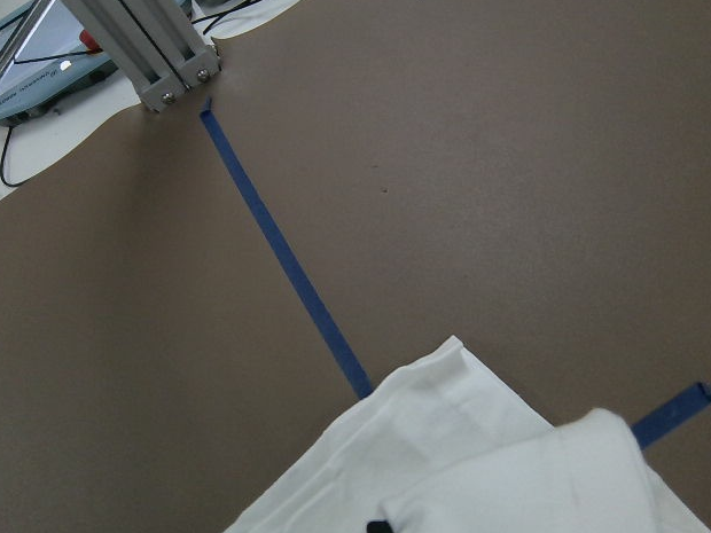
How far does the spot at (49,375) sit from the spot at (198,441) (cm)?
around 12.7 centimetres
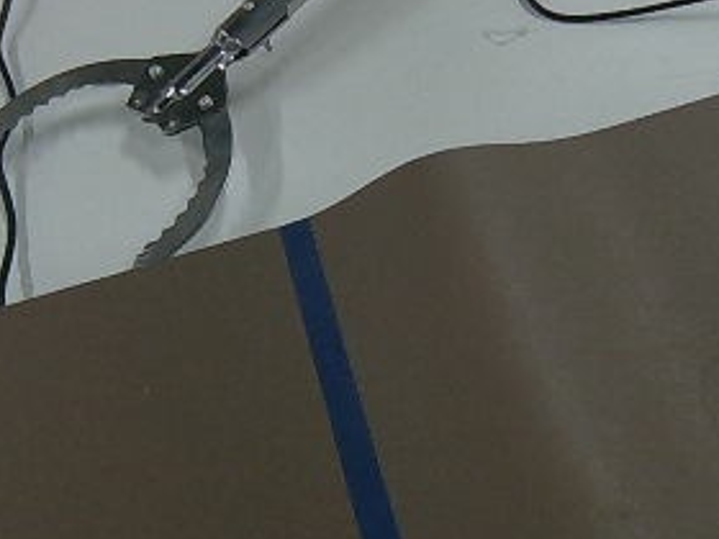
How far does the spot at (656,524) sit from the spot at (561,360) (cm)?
around 5.7 centimetres
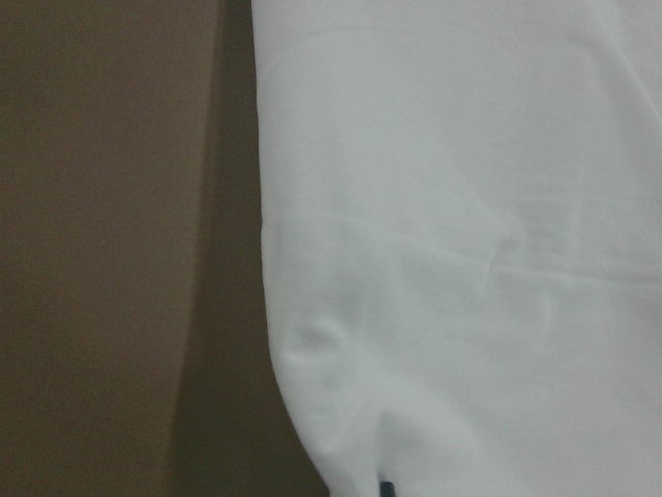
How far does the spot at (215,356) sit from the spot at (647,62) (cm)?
around 28.9 centimetres
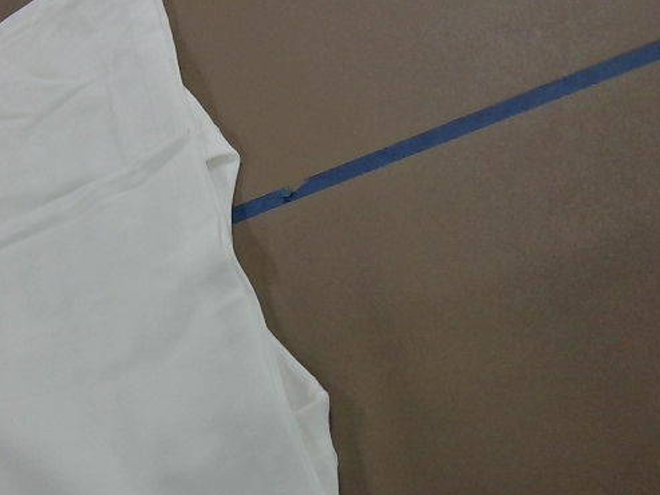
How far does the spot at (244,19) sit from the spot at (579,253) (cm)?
around 24.6 centimetres
